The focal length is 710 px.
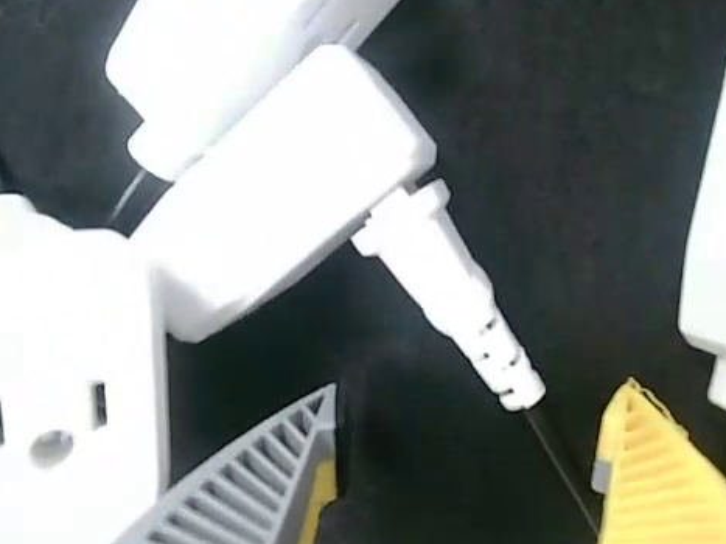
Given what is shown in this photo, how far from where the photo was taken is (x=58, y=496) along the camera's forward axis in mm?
92

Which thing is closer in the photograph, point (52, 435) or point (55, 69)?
point (52, 435)

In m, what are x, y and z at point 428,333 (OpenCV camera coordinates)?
(0.012, 0.011, 0.125)

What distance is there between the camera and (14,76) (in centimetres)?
14.0

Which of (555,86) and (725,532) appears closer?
(725,532)

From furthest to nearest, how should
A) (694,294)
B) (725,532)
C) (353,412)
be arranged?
1. (353,412)
2. (694,294)
3. (725,532)

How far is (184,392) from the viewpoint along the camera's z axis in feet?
0.442

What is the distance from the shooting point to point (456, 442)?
12.4 cm

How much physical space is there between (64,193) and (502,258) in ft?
0.278

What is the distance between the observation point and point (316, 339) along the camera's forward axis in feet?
0.424

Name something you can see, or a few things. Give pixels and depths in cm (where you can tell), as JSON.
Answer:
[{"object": "white plug", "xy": [280, 191], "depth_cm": 10.1}, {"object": "thin cord", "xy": [566, 471]}, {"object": "empty socket block", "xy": [31, 418], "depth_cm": 8.9}]

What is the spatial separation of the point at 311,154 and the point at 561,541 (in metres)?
0.079

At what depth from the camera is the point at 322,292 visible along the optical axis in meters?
0.129

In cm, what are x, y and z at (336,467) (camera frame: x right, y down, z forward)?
(-0.4, 3.1, 11.2)

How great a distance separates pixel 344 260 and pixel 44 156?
6.3 cm

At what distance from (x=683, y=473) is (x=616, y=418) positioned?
0.057 feet

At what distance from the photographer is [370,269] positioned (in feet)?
0.416

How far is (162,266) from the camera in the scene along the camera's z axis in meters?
0.105
